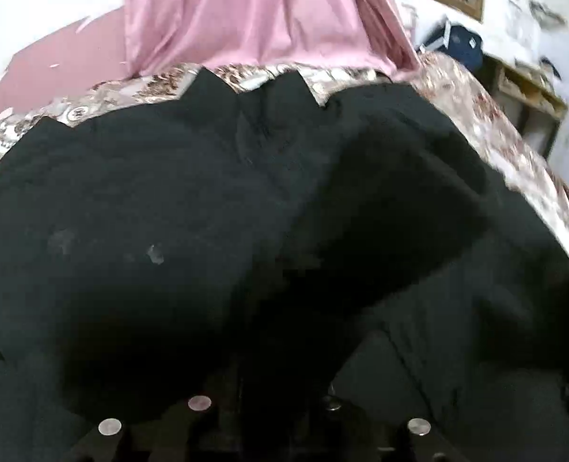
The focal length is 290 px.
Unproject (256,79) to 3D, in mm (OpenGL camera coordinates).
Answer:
(-74, 452, -781)

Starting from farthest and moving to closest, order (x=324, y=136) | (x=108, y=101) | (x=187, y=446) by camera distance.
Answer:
(x=108, y=101), (x=324, y=136), (x=187, y=446)

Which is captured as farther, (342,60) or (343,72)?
(342,60)

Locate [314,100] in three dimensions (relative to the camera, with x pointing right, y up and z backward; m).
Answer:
(0.047, 0.201, -0.414)

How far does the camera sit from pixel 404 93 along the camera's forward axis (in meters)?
0.382

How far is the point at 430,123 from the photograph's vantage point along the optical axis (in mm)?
332

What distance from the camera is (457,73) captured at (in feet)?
2.966

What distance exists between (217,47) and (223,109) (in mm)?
797

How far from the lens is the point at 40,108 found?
2.111 feet

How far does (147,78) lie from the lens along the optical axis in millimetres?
704

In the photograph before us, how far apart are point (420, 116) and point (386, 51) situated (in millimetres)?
941

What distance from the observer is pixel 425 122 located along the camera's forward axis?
333 mm

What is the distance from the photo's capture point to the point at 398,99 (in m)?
0.377

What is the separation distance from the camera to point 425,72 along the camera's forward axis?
3.168 ft

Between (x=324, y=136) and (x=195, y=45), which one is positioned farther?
(x=195, y=45)

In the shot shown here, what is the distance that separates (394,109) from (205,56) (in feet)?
2.826

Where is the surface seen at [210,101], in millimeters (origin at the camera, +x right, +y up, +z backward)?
(-96, 181, -363)

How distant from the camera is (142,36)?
0.730m

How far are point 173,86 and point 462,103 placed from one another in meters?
0.955

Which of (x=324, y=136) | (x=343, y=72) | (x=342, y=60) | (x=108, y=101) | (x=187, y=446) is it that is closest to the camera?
(x=187, y=446)

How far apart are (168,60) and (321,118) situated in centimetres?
81.1

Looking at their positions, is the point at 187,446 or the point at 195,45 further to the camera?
the point at 195,45

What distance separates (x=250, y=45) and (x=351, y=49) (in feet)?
1.309
